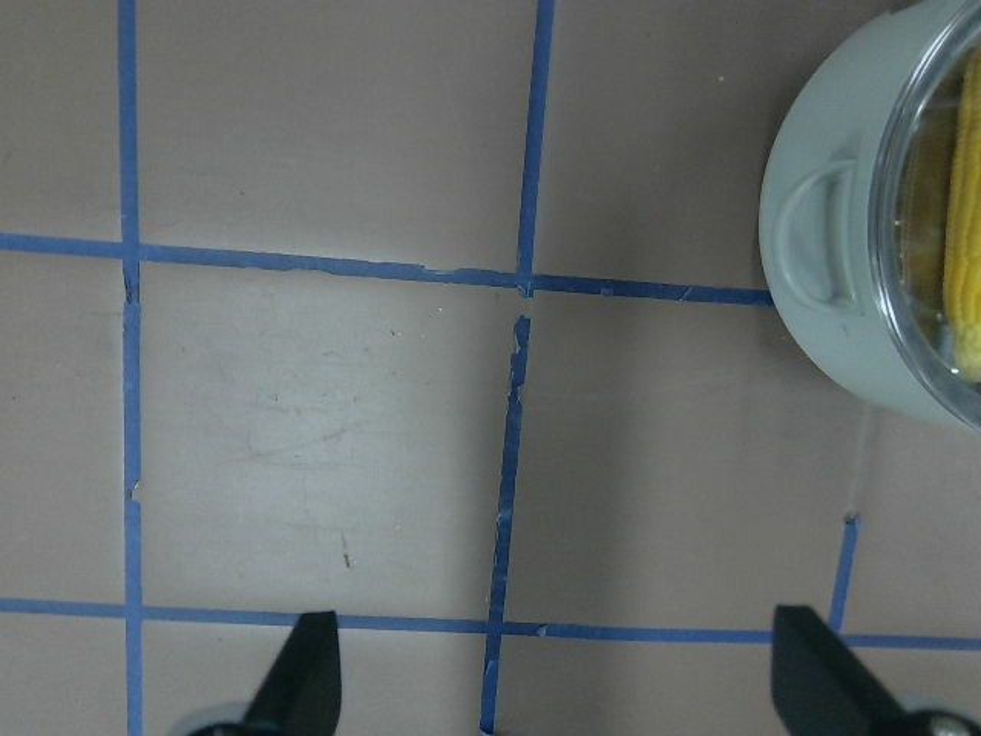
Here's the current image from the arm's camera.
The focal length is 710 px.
Tool tip moves 0.16 m along its heading. Still short of the pot at pixel (828, 292) afterwards? yes
right shift needed to reach the pot at pixel (828, 292)? yes
How far up or down in the gripper frame must the TCP shift to be aligned with the pot at pixel (828, 292)? up by 0.074 m
